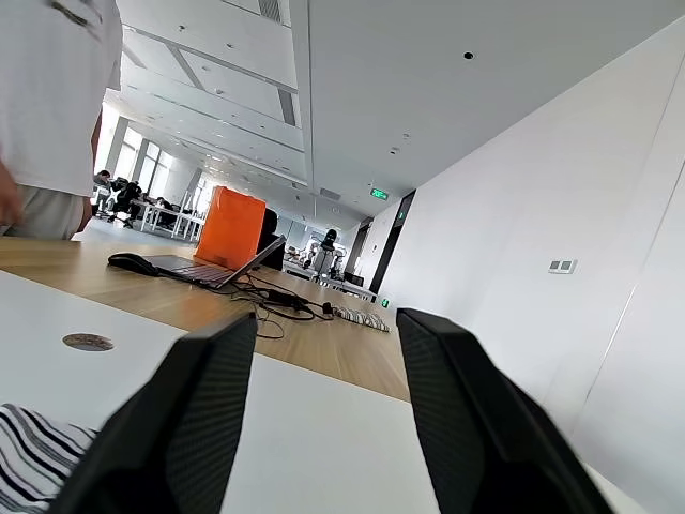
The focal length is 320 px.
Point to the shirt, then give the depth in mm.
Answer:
(32, 456), 168 mm

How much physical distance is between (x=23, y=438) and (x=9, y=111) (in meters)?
0.824

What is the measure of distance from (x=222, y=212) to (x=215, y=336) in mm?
1206

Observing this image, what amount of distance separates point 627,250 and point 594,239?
17.4cm

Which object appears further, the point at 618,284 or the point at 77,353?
the point at 618,284

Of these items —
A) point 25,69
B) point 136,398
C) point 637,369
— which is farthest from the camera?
point 637,369

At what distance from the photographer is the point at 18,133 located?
674 millimetres

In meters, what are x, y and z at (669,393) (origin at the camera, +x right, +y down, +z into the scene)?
(0.920, 0.313, 0.889)

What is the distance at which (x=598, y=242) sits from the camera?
1306 millimetres

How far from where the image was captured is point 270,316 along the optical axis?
0.722 m

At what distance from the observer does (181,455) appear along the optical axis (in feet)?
0.193

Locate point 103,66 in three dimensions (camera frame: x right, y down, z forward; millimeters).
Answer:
(-579, -525, 790)

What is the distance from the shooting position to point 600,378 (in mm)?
1081

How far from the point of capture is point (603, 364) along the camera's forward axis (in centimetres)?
109.7

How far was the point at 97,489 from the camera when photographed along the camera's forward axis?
0.048 meters

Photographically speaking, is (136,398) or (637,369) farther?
(637,369)

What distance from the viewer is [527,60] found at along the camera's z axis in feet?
6.025

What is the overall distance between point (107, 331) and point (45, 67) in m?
0.723
